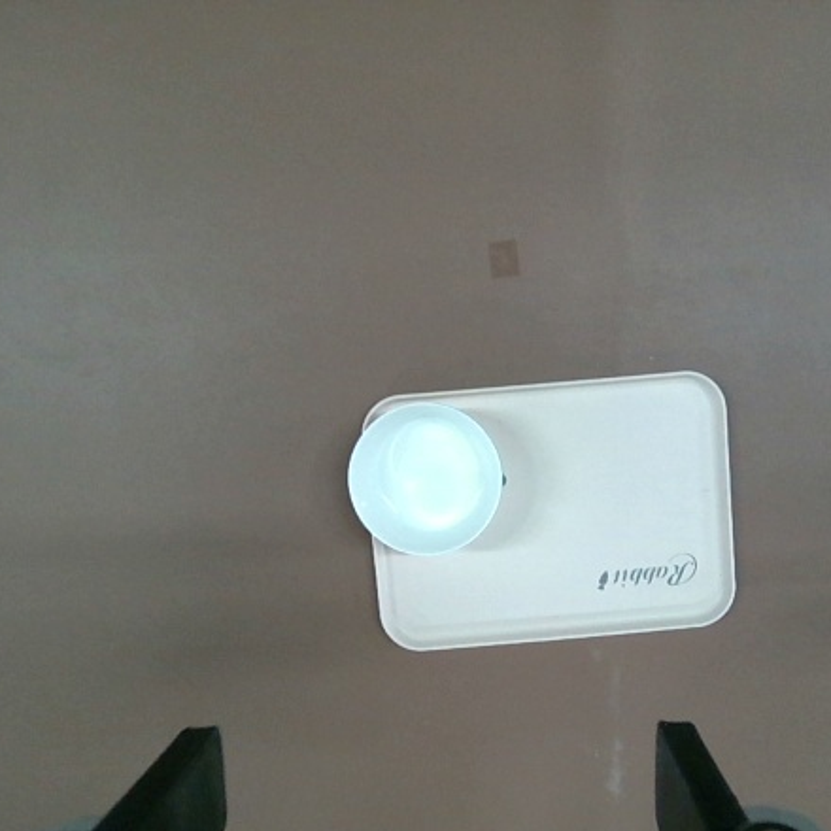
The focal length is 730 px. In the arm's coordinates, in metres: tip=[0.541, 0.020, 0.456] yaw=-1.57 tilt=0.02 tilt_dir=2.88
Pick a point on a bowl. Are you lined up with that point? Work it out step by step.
Bowl: at (427, 476)
Going straight down, the gripper lands at: (480, 480)
Gap right in the picture ≈ -0.043 m
Gap up in the picture ≈ 0.002 m
Picture right, in the arm's axes = (cos(yaw), sin(yaw)) = (cos(-1.57), sin(-1.57)) = (0.001, -1.000)
Picture up, in the arm's axes = (-sin(yaw), cos(yaw)) = (1.000, 0.001)
Move = gap right · picture right + gap up · picture up = -0.043 · (0.001, -1.000) + 0.002 · (1.000, 0.001) = (0.002, 0.043) m
New position = tip + move = (0.541, 0.020) + (0.002, 0.043) = (0.543, 0.063) m
Length of the move = √(0.002² + 0.043²) = 0.043 m
Lined up (within 0.02 m)? 0.043 ≥ 0.02, so no
